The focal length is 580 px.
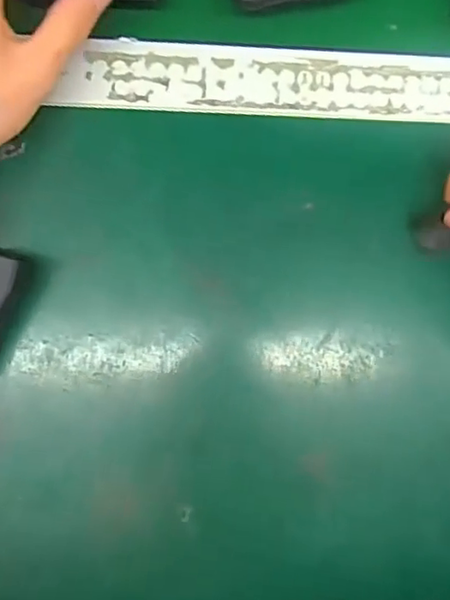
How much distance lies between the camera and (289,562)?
0.336 metres

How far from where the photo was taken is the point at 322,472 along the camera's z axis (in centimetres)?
34.7

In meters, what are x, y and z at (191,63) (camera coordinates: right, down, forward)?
(-0.019, -0.140, 0.343)

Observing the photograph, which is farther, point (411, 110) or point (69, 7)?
point (411, 110)

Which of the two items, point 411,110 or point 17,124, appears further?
point 411,110

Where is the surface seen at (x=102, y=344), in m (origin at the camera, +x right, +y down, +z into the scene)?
(-0.069, 0.025, 0.334)

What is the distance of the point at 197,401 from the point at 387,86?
222mm

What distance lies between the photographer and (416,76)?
1.130 ft

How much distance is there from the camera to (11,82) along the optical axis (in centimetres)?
29.4

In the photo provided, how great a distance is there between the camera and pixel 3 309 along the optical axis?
1.005 feet

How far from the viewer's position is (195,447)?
1.123ft

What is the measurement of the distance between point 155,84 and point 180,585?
11.38 inches

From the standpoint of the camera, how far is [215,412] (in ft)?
1.136

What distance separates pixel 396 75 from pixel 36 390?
28.2cm

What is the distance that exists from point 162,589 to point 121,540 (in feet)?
0.117

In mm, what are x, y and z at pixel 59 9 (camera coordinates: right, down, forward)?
(-83, -148, 298)

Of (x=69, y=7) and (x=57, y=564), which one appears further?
(x=57, y=564)

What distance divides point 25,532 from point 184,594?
9.6 centimetres

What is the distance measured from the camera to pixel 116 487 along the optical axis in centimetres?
33.7

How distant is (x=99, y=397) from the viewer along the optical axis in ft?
1.097

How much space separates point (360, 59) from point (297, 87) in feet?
0.145
